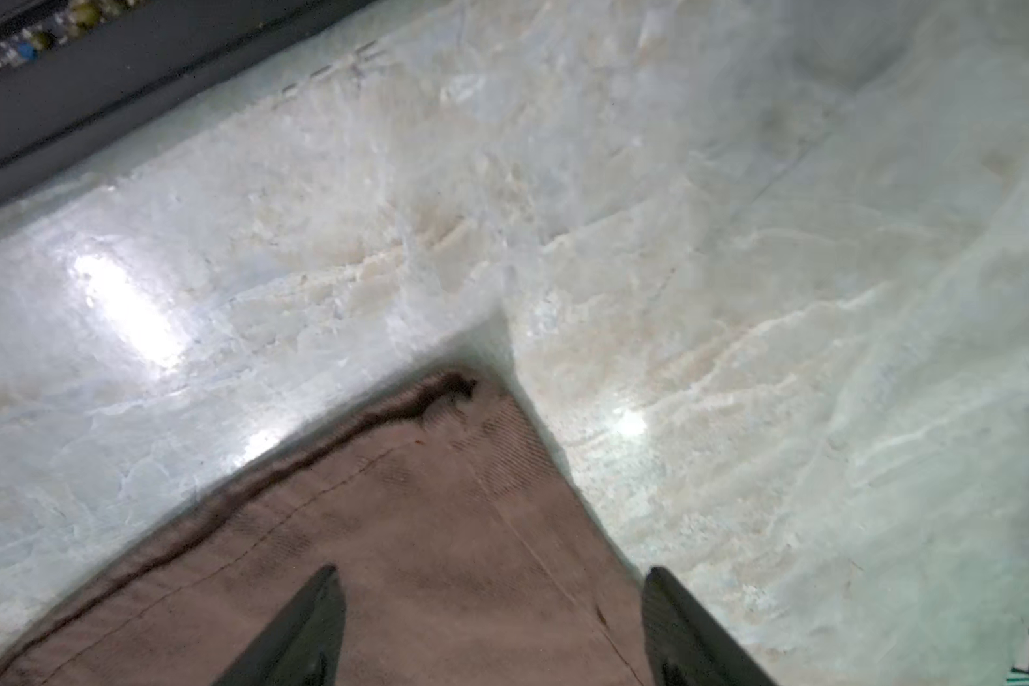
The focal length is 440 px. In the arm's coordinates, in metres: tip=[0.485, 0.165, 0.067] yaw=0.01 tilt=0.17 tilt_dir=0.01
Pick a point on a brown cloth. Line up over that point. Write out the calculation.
Brown cloth: at (490, 589)
Where the gripper would land: (460, 434)
Error right in the image ≈ 0.010 m
Error up in the image ≈ -0.074 m
Image right, in the arm's axes = (cos(yaw), sin(yaw)) = (cos(0.01), sin(0.01)) = (1.000, 0.010)
Image up, in the arm's axes = (-sin(yaw), cos(yaw)) = (-0.010, 1.000)
Move = error right · image right + error up · image up = 0.010 · (1.000, 0.010) + (-0.074) · (-0.010, 1.000) = (0.011, -0.074) m
New position = tip + move = (0.485, 0.165) + (0.011, -0.074) = (0.496, 0.091) m
Distance to move = √(0.011² + (-0.074)²) = 0.075 m
Lined up before the move (within 0.02 m)? 0.075 ≥ 0.02, so no
